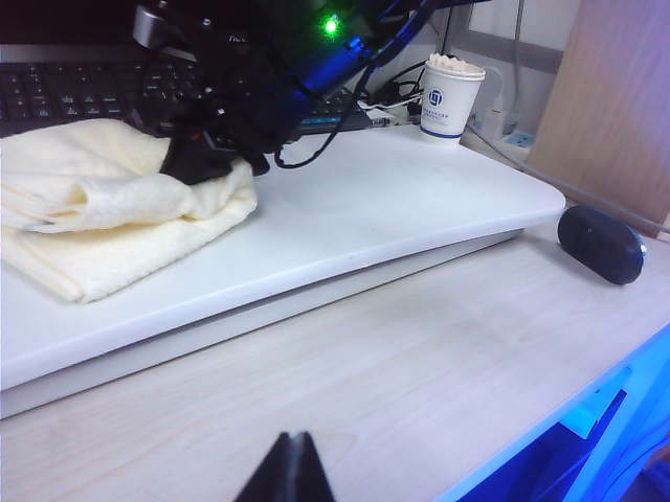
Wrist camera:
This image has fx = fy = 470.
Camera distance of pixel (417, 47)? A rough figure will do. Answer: That's 87 centimetres.
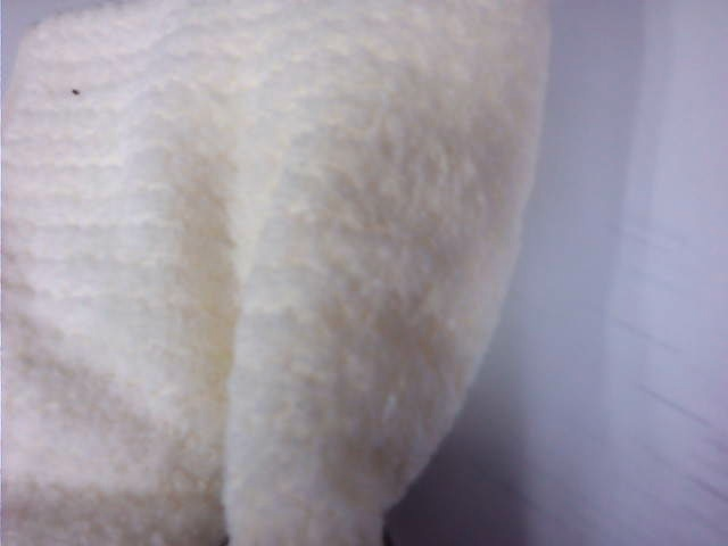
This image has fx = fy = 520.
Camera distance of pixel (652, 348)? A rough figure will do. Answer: That's 14 centimetres.
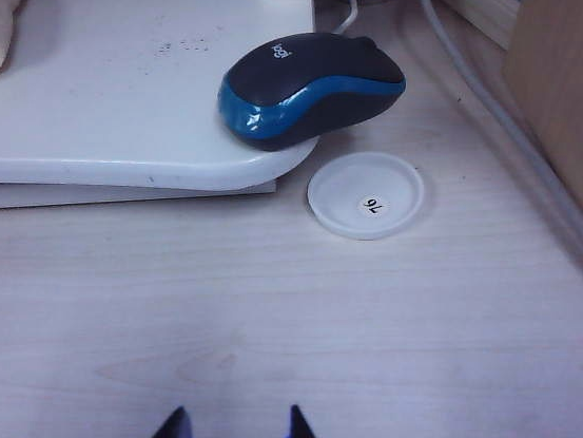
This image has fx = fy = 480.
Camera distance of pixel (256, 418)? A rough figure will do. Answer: That's 20 centimetres.
